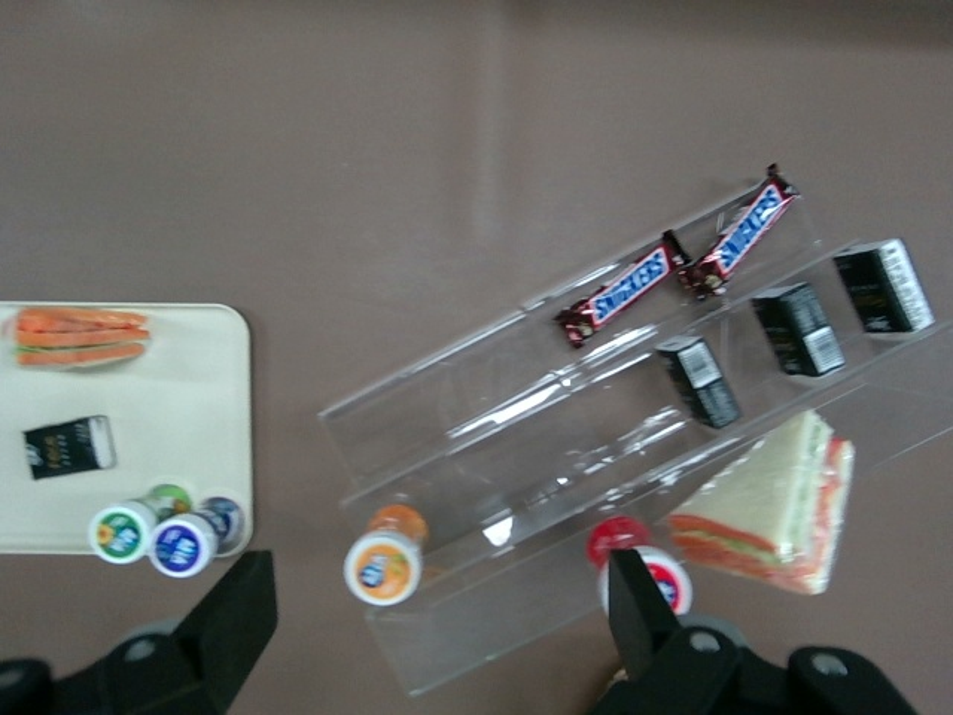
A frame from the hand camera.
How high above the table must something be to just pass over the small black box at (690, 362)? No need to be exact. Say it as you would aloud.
fourteen centimetres
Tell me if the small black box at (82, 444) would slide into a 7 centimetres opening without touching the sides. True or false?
true
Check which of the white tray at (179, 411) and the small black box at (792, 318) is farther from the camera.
the white tray
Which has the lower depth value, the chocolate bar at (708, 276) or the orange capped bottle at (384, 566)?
the orange capped bottle
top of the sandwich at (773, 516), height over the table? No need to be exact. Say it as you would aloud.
twenty-five centimetres
